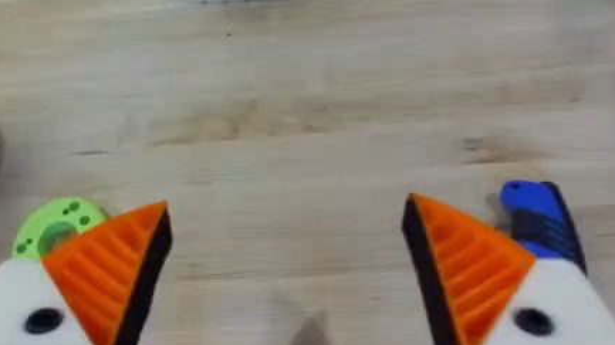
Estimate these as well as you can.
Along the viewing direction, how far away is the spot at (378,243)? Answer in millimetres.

Close to 439 millimetres.

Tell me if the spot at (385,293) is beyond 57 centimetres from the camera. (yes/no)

no

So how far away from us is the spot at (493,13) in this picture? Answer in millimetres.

I'd say 536 millimetres.

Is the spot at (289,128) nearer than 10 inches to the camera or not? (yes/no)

no

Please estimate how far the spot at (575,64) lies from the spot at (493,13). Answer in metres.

Around 0.09 metres, point to point.

